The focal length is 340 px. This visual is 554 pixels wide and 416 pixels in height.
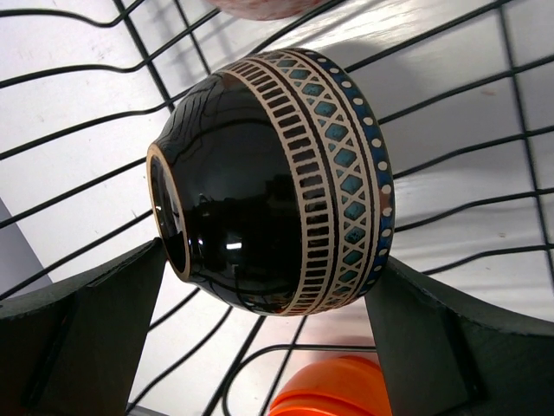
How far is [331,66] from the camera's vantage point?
0.343ft

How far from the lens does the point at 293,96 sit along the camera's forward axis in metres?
0.096

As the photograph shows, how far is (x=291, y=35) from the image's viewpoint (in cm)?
17.8

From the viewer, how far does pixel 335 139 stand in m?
0.093

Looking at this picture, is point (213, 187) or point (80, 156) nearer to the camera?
point (213, 187)

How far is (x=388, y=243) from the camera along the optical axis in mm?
105

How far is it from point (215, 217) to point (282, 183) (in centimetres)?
2.2

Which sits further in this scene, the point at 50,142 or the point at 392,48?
the point at 50,142

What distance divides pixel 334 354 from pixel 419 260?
116 millimetres

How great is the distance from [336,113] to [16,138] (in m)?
0.363

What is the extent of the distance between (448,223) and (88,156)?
288 millimetres

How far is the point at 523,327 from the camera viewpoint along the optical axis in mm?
62

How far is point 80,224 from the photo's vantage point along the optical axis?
351 millimetres

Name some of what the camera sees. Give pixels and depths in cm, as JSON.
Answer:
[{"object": "dark patterned bowl", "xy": [277, 173], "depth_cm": 9.2}]

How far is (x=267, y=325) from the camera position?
0.965 feet

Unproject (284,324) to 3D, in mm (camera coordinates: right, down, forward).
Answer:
(7, 96, 284)

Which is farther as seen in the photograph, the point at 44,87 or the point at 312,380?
the point at 44,87

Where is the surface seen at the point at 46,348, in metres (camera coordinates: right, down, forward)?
(-0.050, 0.030, 0.074)
